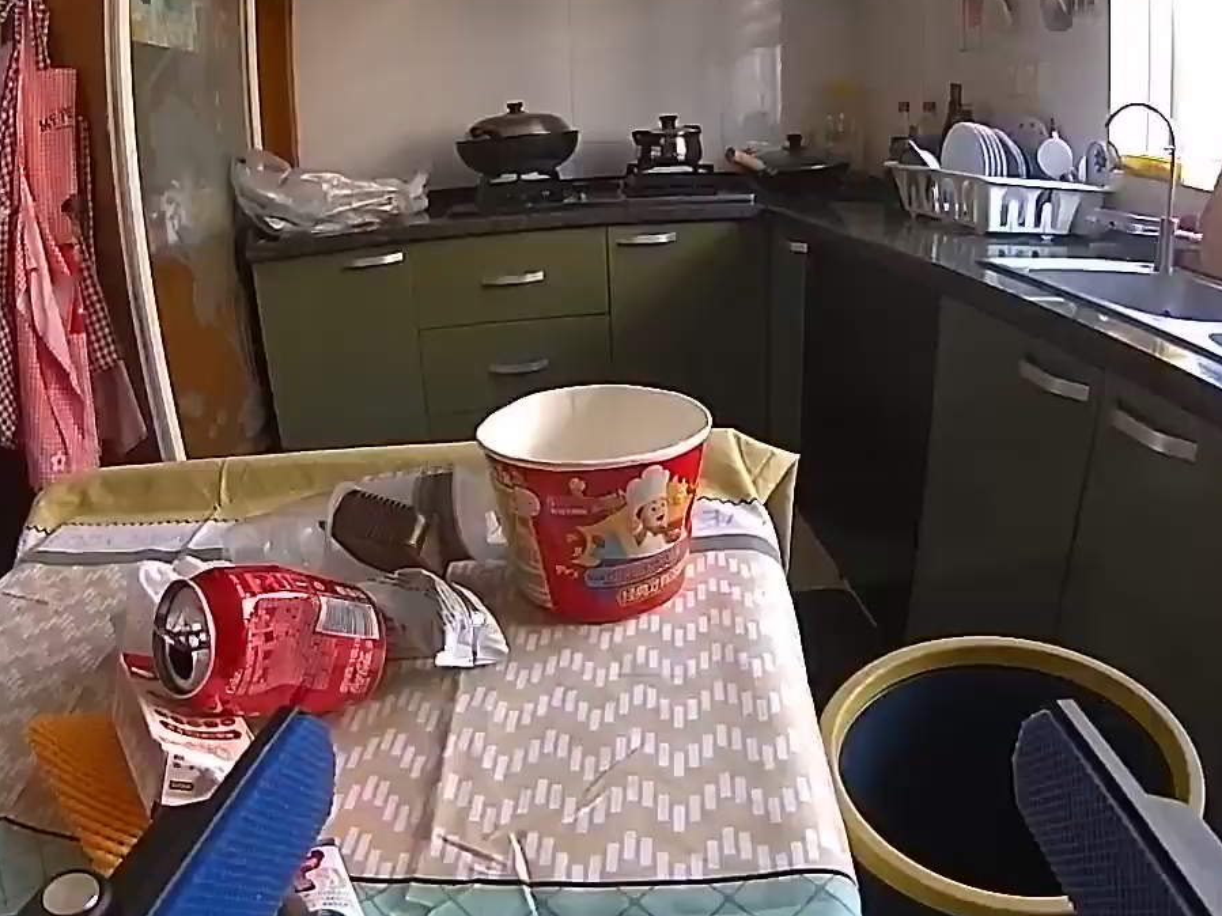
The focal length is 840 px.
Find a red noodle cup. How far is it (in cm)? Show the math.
Position in the image: (597, 496)
Edges: (497, 515), (699, 491)
Size in pixels = √((699 − 497)² + (515 − 491)²) = 203 px
Real size ≈ 11.6 cm
Distance from the camera = focal length × real size ÷ size in pixels = 840 × 11.6 ÷ 203 = 48.0 cm
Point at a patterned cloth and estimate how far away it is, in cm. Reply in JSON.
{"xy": [644, 720], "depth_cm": 40.9}
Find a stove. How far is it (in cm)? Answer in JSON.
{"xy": [590, 184], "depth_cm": 206.9}
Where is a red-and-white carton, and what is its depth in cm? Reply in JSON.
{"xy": [189, 741], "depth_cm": 30.3}
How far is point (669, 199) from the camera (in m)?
1.954
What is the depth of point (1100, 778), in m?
0.083
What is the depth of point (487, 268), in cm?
191.3
